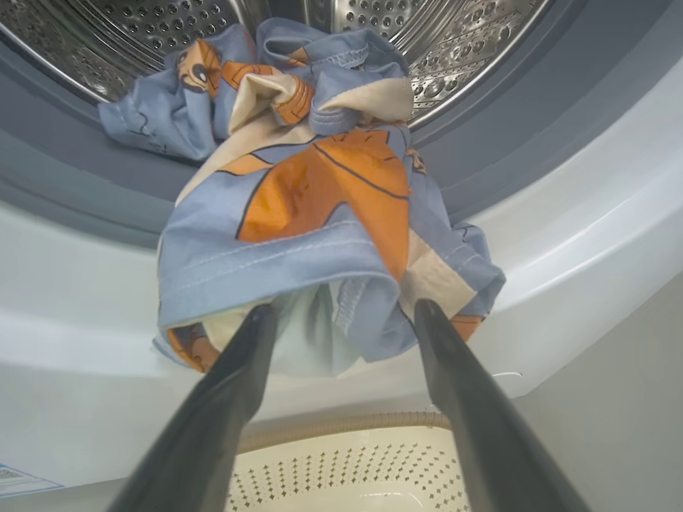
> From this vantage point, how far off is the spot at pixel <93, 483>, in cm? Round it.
31cm
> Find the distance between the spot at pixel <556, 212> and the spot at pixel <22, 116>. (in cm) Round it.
26cm
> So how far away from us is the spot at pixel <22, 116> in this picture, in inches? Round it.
5in
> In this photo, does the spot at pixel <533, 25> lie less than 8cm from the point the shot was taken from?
no
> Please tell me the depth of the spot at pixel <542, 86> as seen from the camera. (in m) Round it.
0.16m
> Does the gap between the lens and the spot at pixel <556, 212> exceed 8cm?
yes
